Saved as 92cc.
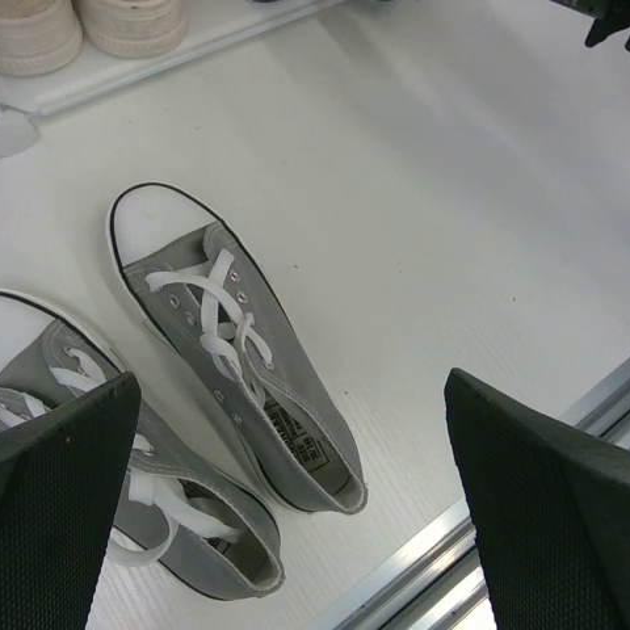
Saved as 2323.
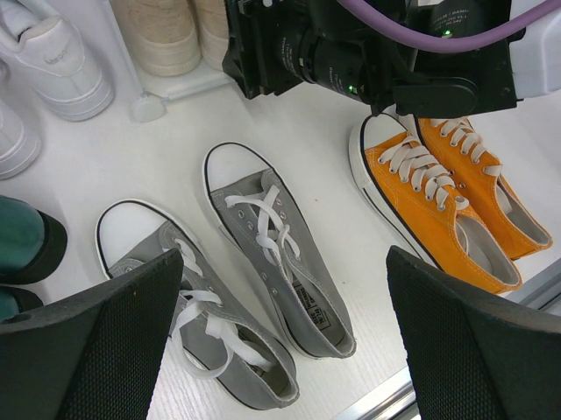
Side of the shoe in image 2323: right.
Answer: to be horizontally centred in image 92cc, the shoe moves right.
